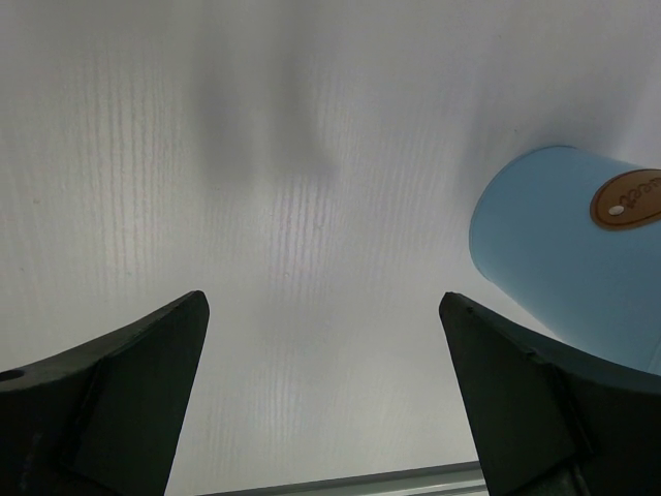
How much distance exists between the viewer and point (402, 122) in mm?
229

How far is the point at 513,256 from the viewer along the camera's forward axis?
0.24 meters

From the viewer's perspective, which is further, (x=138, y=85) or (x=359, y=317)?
(x=359, y=317)

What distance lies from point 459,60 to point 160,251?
19.9 centimetres

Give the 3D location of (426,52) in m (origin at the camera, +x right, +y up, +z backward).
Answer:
(0.051, 0.108, -0.216)

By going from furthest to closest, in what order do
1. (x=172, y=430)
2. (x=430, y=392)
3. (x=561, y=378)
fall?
(x=430, y=392)
(x=172, y=430)
(x=561, y=378)

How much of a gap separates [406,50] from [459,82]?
0.122 feet

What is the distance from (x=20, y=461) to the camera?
0.06 metres

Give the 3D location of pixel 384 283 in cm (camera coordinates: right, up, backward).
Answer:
(3.6, -2.2, -27.4)

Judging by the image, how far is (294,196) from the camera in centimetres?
23.3

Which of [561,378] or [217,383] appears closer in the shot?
[561,378]

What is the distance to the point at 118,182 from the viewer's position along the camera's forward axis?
0.680 feet

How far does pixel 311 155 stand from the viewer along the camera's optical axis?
0.23m

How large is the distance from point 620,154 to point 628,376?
0.26 meters

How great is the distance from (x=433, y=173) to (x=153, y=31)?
0.17m

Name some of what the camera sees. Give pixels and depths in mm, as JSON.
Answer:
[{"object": "flat blue disc", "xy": [558, 258], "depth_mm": 205}]

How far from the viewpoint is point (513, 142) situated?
0.25m

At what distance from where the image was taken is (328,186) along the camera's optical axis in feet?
0.77
